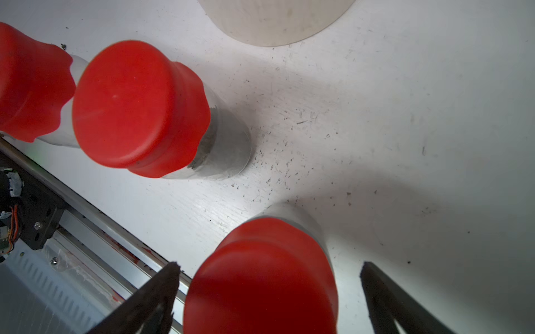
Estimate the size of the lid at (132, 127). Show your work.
Real size ≈ 5.9 cm
Endpoints: (114, 167), (165, 56)
Size in pixels = √((165 - 114)² + (167 - 56)²) = 122 px
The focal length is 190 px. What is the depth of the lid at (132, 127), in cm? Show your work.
Depth = focal length × real size / size in pixels = 190 × 5.9 / 122 = 9.2 cm
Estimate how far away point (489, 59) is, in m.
0.180
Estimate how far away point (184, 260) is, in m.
0.223
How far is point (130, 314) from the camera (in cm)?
6.8
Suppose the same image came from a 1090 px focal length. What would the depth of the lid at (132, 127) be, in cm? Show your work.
Depth = focal length × real size / size in pixels = 1090 × 5.9 / 122 = 52.7 cm
